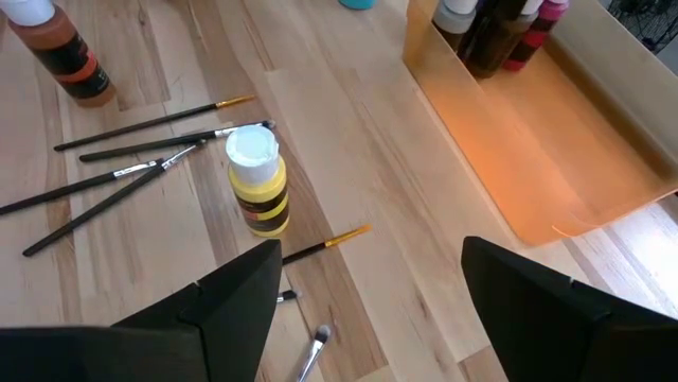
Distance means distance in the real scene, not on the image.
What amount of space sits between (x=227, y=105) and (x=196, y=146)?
0.164ft

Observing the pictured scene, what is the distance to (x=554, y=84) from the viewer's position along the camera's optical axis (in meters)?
0.373

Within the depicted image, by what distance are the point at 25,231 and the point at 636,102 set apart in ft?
1.748

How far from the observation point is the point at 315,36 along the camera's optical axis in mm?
367

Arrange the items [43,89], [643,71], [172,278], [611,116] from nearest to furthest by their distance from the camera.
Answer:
[172,278]
[43,89]
[643,71]
[611,116]

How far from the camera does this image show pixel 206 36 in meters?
0.349

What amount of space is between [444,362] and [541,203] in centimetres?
13.2

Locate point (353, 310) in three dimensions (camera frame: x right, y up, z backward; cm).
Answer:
(0.5, -8.5, -24.5)

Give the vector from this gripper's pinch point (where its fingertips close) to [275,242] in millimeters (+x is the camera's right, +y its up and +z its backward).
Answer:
(-31, 3, 7)

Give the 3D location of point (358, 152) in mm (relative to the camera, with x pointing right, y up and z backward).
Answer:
(11, 34, -306)

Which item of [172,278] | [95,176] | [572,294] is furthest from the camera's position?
[95,176]

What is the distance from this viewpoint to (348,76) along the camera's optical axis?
1.135 ft

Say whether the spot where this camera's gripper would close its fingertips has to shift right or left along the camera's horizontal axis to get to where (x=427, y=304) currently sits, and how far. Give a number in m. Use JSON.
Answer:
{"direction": "right", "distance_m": 0.050}

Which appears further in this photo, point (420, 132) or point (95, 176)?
point (420, 132)

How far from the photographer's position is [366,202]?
0.285 meters

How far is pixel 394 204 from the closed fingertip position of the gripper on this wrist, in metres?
0.180

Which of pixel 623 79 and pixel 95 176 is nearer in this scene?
pixel 95 176

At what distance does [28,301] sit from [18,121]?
156 mm

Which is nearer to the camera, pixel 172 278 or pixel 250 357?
pixel 250 357

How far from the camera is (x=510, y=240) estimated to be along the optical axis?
0.284m

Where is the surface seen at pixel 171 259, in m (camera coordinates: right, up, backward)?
(-0.126, -0.050, -0.246)

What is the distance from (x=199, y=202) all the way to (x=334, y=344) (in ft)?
0.484

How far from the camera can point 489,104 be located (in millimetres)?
265

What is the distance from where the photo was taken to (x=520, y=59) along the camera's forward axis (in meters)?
0.360

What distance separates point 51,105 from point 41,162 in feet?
0.192

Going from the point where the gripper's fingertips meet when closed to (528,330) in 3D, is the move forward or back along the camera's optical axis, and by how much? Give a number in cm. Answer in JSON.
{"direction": "back", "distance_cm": 3.5}

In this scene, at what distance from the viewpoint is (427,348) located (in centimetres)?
23.9
